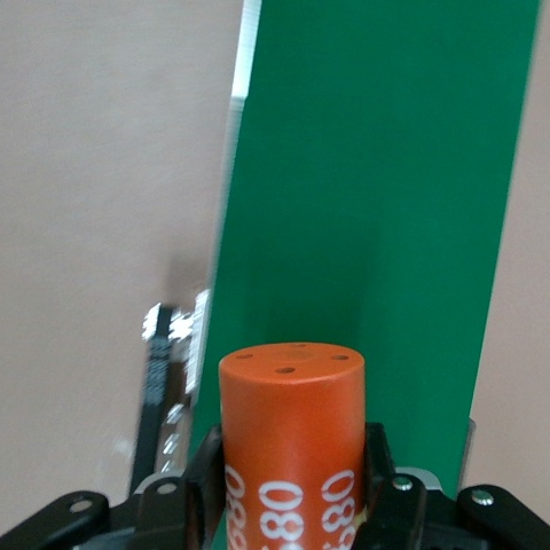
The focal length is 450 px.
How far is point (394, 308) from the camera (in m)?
0.23
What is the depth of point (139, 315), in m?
0.26
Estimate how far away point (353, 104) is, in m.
0.22
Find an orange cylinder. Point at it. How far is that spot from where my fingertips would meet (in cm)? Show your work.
Where the fingertips would meet: at (297, 447), depth ≈ 16.4 cm
Orange cylinder: at (292, 398), depth ≈ 12.0 cm
Ahead = object depth - fingertip depth = 12.0 - 16.4 = -4.4 cm
Right of the fingertips ≈ 0.1 cm
Down from the fingertips ≈ -3.0 cm
Straight-line distance = √(ahead² + right² + down²) = √((-4.4)² + 0.1² + (-3.0)²) = 5.3 cm
